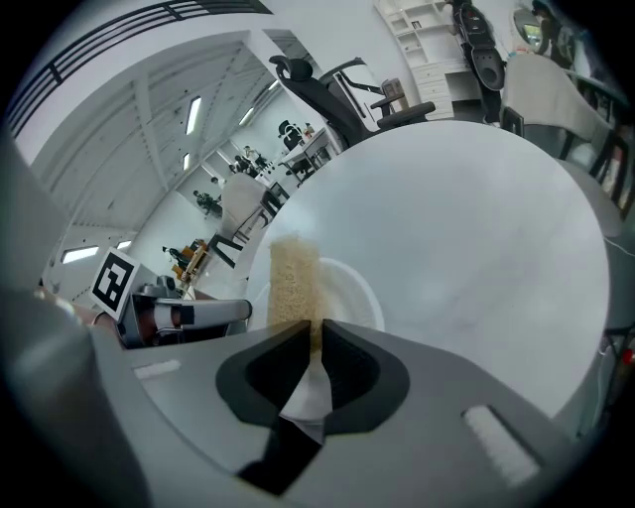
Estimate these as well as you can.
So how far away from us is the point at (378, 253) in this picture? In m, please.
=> About 0.143 m
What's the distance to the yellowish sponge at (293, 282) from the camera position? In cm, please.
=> About 11.7 cm
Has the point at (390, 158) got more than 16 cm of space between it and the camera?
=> Yep
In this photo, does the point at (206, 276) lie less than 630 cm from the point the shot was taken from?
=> Yep
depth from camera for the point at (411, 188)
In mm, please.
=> About 163 mm
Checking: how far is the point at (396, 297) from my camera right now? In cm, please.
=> About 10.9 cm
